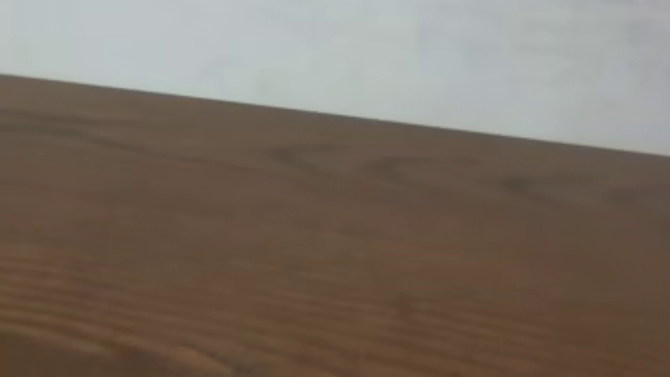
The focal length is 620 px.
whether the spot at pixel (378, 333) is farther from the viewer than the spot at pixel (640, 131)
No
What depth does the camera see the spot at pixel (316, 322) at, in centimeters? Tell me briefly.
35.8 cm from the camera.
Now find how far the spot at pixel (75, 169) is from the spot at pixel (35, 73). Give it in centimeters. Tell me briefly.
roughly 19.6 cm
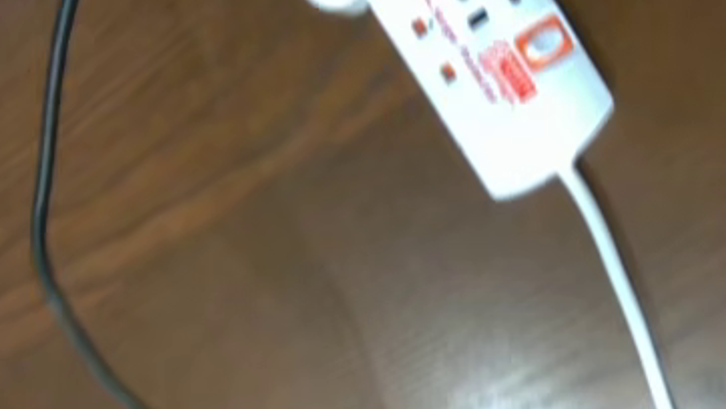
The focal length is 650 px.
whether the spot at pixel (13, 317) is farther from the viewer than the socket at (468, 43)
Yes
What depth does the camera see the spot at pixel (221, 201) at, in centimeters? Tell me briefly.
34.3 cm from the camera.
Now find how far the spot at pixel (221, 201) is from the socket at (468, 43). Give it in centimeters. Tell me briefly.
roughly 15.1 cm
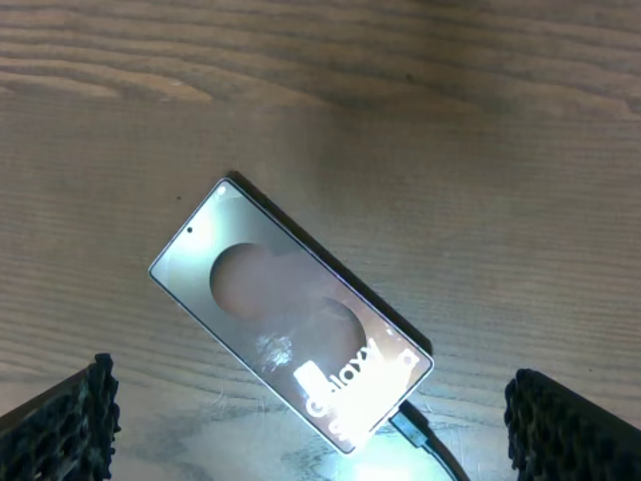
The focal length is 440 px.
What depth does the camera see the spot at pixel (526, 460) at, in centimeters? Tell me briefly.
8.7 cm from the camera.
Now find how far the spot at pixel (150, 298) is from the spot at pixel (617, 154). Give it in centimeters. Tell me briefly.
roughly 28.6 cm
